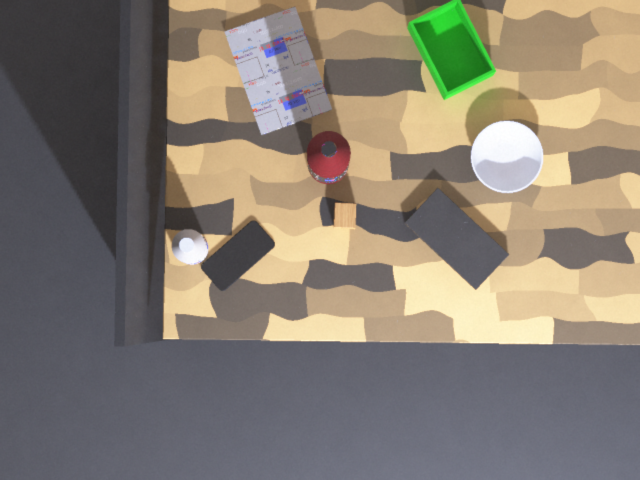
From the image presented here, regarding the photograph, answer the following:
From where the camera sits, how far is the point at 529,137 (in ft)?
11.379

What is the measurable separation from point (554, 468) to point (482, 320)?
2.471ft

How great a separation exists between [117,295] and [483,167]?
2.802 ft

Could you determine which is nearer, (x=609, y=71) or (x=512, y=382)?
(x=609, y=71)

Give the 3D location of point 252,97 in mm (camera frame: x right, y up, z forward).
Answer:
(-144, 303, 3487)

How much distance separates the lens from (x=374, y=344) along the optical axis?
160.89 inches

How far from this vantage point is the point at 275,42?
3493 millimetres

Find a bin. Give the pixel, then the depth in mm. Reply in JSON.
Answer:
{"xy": [451, 48], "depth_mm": 3502}

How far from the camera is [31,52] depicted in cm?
412.0

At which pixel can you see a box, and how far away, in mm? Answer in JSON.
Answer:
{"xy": [456, 238], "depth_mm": 3460}

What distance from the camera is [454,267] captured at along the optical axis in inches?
136.10

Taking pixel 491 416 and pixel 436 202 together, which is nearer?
pixel 436 202

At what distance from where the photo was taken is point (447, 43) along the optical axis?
3503 mm

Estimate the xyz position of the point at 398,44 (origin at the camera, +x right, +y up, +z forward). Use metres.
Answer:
(0.168, 0.418, 3.506)

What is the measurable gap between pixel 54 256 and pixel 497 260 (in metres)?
1.219

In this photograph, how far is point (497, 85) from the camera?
3.502m

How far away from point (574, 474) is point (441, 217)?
3.130 feet

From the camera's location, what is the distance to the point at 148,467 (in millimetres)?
4072
